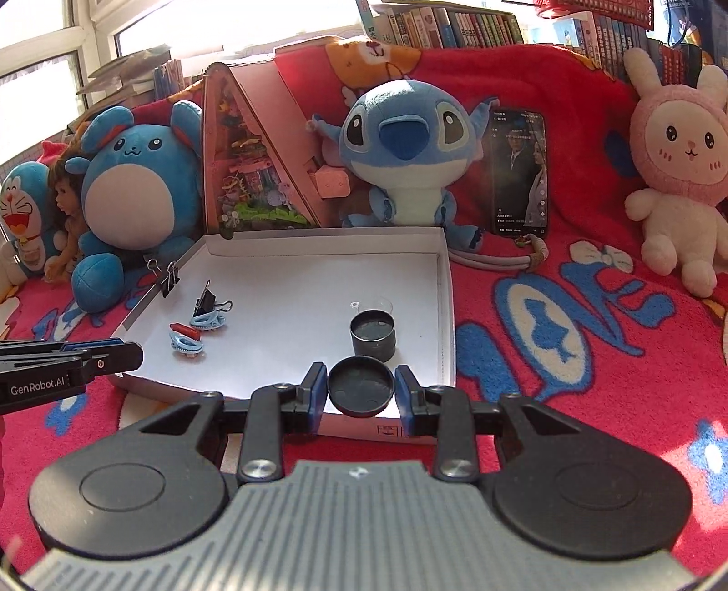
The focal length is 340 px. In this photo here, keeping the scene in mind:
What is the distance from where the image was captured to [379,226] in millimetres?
367

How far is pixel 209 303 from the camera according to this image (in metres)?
0.322

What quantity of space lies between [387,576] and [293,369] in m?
0.234

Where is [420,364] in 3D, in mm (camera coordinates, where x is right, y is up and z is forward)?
(45, -56, 251)

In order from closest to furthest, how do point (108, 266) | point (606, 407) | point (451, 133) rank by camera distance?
point (606, 407), point (451, 133), point (108, 266)

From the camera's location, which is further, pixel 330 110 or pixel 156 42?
pixel 156 42

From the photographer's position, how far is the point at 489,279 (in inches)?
12.59

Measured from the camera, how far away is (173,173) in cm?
36.6

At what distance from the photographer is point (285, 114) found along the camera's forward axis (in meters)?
0.359

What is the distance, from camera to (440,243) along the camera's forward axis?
1.146 feet

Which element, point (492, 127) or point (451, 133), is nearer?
point (451, 133)

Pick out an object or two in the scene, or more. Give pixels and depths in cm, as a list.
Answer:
- open black cylindrical canister [373, 333]: 25.5 cm
- round black plastic cap [361, 392]: 14.4 cm

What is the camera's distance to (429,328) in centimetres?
27.9

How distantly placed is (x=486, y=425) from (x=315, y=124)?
0.402 metres

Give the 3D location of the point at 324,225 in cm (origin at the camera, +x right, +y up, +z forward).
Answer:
(-4.2, 7.5, 38.5)

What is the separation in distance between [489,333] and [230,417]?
0.754 feet

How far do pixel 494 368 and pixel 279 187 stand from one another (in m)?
0.288

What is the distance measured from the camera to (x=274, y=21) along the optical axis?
507 mm
